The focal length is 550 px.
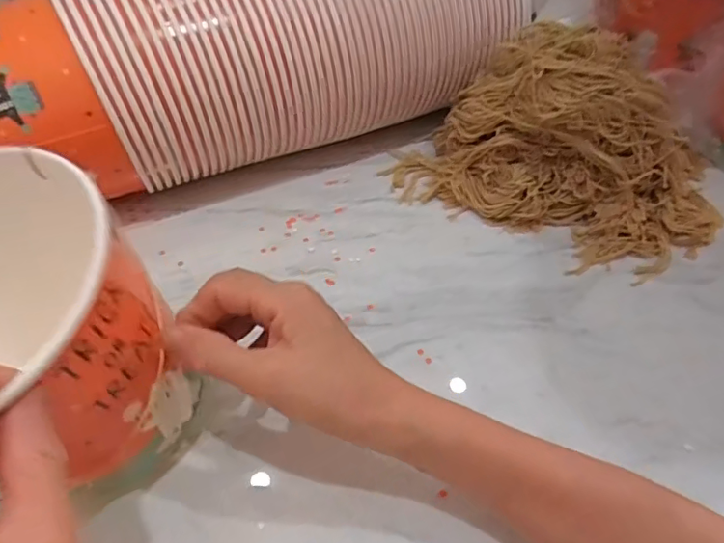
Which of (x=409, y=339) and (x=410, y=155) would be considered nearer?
(x=409, y=339)

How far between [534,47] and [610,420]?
0.324 metres

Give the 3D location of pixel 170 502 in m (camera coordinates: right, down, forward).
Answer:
(-0.116, 0.143, 0.329)

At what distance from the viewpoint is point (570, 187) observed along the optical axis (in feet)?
1.599

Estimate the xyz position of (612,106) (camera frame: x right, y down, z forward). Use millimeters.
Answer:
(204, -131, 444)

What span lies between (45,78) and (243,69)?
0.560 feet

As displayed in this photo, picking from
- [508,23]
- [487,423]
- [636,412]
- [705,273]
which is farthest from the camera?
[508,23]

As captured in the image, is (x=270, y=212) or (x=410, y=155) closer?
(x=270, y=212)

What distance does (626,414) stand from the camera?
36.3cm

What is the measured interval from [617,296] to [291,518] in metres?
0.307

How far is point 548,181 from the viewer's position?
1.611ft

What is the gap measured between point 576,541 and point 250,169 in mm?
442

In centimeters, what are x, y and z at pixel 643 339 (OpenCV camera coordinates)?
(21.7, 5.3, 40.1)

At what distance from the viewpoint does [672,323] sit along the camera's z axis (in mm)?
408

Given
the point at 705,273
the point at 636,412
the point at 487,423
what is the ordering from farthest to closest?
the point at 705,273
the point at 636,412
the point at 487,423

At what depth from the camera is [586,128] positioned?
44.5 cm

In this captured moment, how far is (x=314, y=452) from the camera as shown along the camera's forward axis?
1.155 ft

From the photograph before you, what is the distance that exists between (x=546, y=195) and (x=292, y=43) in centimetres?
27.6

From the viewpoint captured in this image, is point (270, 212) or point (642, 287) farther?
point (270, 212)

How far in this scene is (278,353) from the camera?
27.2 cm

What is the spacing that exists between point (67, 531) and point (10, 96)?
0.324 m

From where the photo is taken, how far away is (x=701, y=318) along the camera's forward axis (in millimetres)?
411

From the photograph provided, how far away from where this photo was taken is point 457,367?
39.0 centimetres
